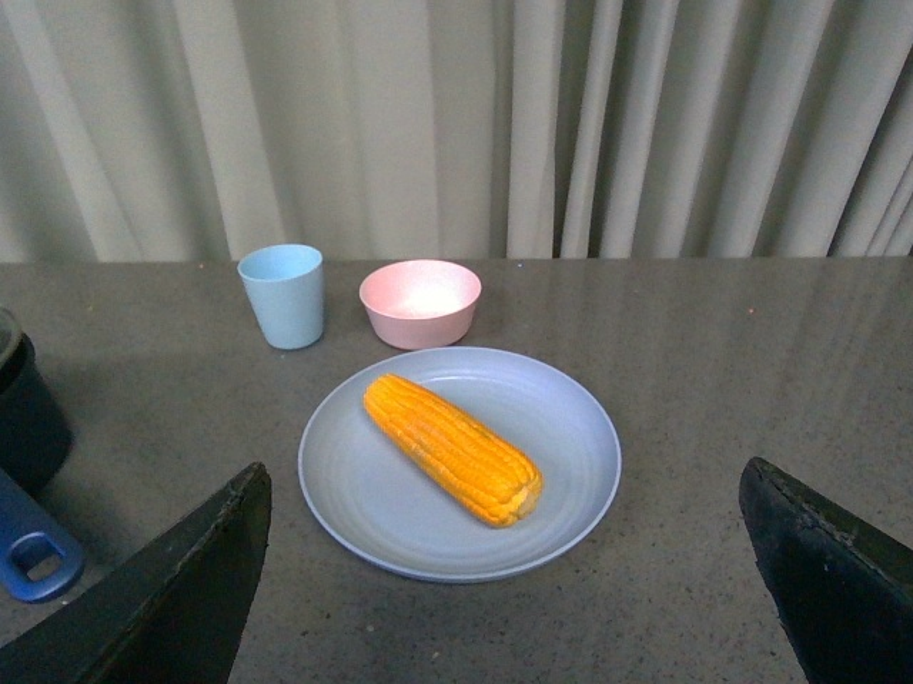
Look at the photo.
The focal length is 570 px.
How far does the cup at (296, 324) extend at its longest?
It comes to about 10.2 cm.
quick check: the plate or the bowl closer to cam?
Going with the plate.
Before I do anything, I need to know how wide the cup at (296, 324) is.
About 6.5 cm, judging by the image.
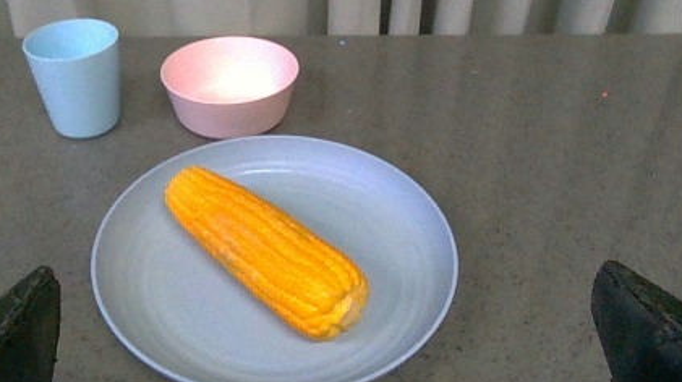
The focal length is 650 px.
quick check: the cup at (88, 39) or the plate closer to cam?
Going with the plate.
